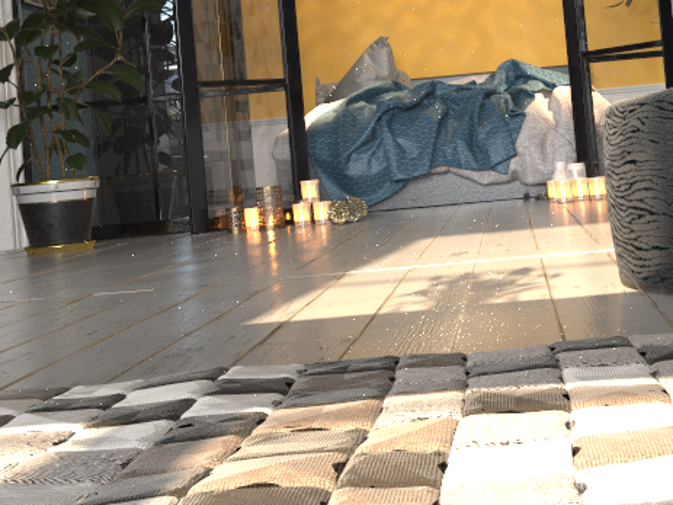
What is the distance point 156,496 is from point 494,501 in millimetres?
283

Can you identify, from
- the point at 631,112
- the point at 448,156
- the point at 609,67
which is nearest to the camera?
the point at 631,112

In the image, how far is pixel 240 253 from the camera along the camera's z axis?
14.0 ft

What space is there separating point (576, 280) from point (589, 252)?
1.96 ft

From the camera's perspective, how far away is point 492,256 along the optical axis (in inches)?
126

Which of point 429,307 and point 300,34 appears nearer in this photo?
point 429,307

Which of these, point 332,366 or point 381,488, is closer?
point 381,488

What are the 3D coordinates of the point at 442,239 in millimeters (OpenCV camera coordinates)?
(331, -41, 4017)

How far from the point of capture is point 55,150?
5.76 m

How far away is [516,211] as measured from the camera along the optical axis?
5.26 m

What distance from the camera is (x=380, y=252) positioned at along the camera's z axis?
12.3 feet

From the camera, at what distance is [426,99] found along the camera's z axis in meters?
6.60

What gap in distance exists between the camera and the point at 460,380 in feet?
4.74

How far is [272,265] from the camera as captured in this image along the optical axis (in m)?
3.62

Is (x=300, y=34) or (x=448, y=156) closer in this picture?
(x=448, y=156)

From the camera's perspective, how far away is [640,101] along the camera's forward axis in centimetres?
212

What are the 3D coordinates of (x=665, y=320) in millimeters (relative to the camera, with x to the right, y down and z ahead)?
(479, 101, 1866)

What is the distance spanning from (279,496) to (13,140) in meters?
4.55

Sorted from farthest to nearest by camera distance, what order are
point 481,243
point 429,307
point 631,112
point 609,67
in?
point 609,67 → point 481,243 → point 429,307 → point 631,112

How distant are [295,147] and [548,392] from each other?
187 inches

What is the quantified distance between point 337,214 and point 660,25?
1615 mm

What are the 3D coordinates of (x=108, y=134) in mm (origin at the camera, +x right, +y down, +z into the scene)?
(-995, -522, 5743)

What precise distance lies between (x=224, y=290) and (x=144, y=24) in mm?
3322
